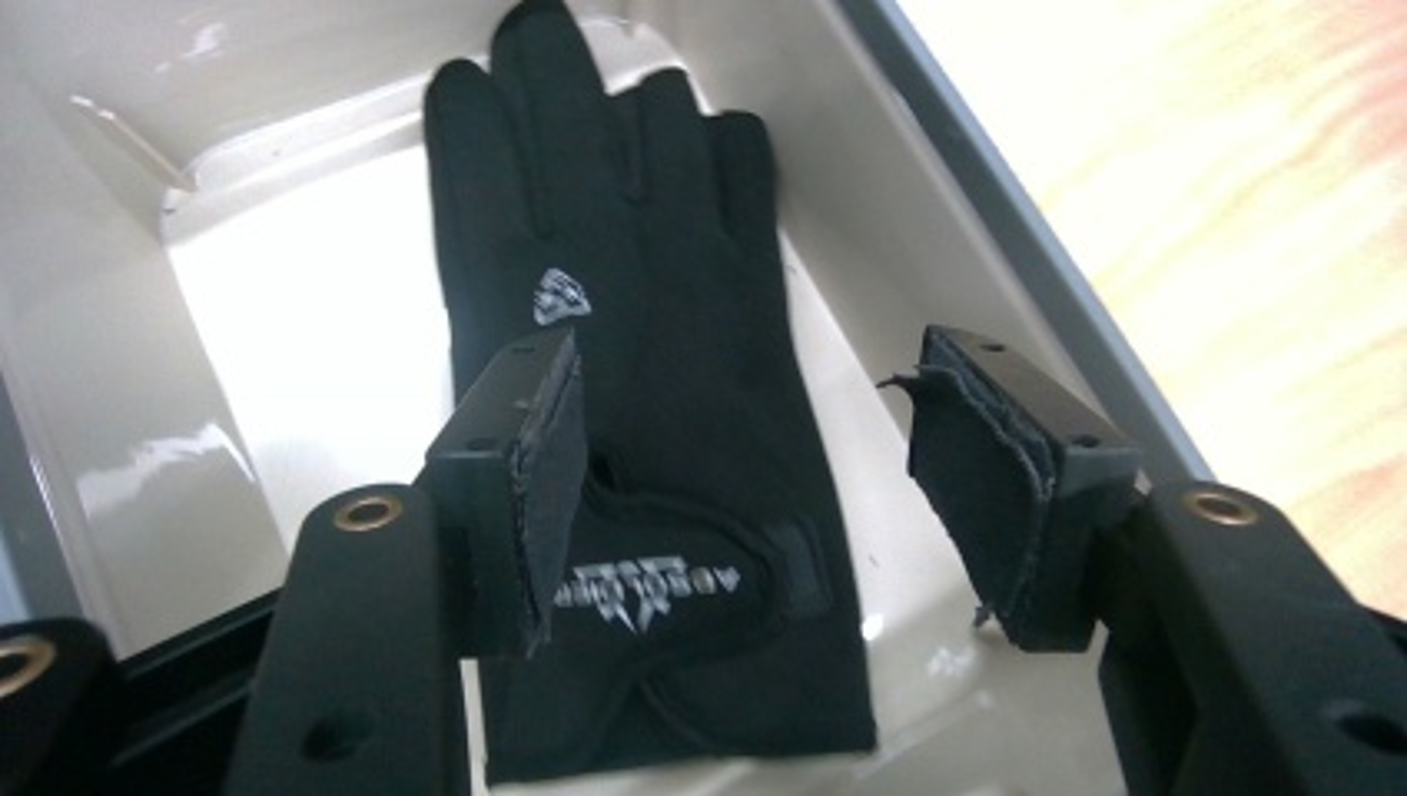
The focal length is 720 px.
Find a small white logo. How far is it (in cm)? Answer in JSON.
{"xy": [652, 582], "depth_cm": 16.8}
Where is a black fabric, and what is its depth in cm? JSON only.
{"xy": [602, 190], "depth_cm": 20.0}
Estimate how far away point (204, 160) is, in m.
0.211
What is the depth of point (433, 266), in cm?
21.6
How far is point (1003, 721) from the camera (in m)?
0.197
